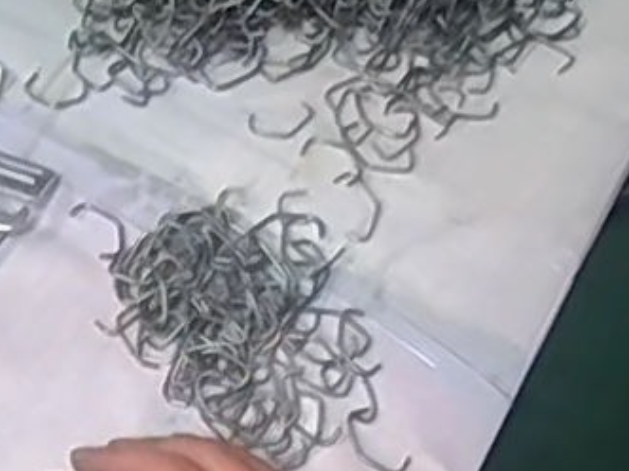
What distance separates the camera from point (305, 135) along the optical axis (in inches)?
20.00

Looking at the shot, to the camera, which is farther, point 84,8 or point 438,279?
point 84,8

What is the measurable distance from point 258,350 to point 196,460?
0.07 m

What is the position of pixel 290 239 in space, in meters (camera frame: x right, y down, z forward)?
(-0.011, 0.002, 0.478)

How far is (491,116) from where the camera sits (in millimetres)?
527

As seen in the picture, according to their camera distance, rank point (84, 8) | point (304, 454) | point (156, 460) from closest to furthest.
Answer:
point (156, 460) → point (304, 454) → point (84, 8)

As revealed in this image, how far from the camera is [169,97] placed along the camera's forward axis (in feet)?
1.68

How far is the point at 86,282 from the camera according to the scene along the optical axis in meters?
0.46

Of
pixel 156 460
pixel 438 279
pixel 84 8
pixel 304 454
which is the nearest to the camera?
pixel 156 460

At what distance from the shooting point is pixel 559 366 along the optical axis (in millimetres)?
1485

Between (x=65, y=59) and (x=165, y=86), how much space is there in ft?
0.17

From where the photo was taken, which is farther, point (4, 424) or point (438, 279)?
point (438, 279)

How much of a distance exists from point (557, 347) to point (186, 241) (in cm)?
109.6

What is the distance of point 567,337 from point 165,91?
1.07m

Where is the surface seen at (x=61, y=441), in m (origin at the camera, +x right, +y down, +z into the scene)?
(-0.104, 0.085, 0.422)

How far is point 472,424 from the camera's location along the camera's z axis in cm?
44.8

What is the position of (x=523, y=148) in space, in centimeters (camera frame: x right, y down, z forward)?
(9.6, -4.0, 51.8)

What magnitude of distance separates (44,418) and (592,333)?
3.815 feet

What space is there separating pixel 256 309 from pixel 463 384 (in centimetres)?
9.2

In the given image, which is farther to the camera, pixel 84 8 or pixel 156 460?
pixel 84 8

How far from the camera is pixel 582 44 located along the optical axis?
552mm

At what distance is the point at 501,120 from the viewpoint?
52.6cm

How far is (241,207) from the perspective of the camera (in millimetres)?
485
